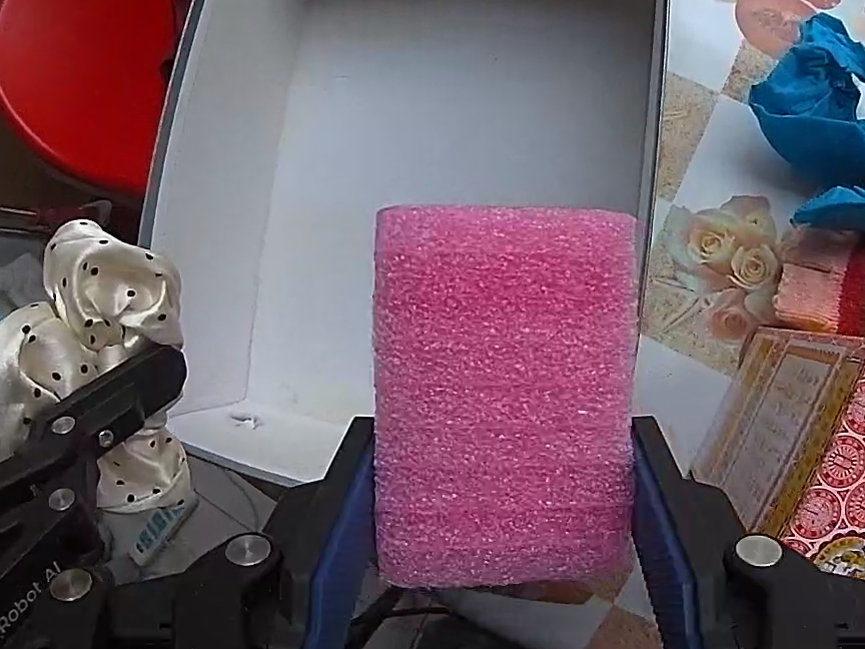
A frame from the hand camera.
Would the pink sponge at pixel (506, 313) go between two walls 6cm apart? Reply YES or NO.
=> YES
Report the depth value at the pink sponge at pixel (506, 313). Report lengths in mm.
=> That's 104mm.
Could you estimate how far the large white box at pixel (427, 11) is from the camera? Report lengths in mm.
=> 315mm from the camera.
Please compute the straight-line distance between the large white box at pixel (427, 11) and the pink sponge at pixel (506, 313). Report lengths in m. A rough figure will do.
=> I'd say 0.26m.
